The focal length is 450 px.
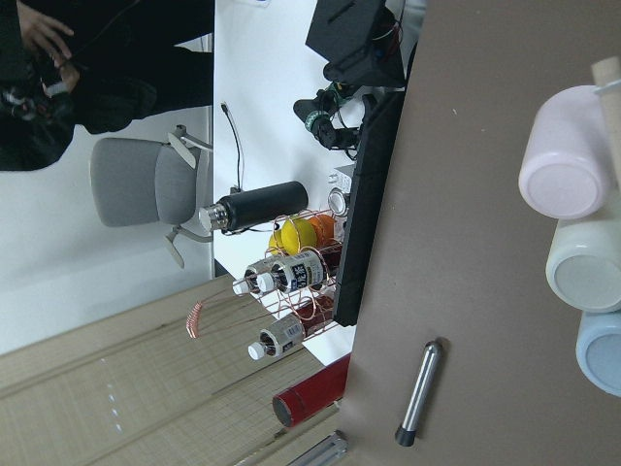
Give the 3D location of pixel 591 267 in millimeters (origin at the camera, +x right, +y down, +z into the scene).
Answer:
(189, 21, 303)

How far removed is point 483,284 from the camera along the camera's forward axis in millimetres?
556

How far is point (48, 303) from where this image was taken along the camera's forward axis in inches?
86.84

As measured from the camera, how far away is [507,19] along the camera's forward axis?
45.6cm

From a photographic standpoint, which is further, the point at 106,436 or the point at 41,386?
the point at 41,386

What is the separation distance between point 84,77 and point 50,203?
3.503ft

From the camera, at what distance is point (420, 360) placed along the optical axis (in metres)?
0.674

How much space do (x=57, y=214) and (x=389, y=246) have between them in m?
1.927

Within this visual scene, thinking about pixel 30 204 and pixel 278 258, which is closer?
pixel 278 258

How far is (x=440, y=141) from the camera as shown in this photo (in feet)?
1.813

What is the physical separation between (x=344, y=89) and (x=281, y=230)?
11.17 inches

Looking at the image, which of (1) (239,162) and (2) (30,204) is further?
(2) (30,204)

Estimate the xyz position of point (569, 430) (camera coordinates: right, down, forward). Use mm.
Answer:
(298, 225, 519)

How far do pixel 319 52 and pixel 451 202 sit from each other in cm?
27.4

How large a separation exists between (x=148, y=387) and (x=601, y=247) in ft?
5.227

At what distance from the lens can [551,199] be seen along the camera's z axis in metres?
0.317

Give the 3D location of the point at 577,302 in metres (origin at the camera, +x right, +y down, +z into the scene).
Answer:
(0.190, 0.047, 0.320)

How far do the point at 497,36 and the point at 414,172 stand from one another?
18.5cm

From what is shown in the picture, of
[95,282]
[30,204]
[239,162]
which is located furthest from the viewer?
[95,282]

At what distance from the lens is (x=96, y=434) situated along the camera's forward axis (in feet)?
4.627

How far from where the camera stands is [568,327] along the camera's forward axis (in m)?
0.489

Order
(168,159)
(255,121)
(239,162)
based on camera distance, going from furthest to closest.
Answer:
(168,159), (239,162), (255,121)

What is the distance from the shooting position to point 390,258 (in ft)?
2.185
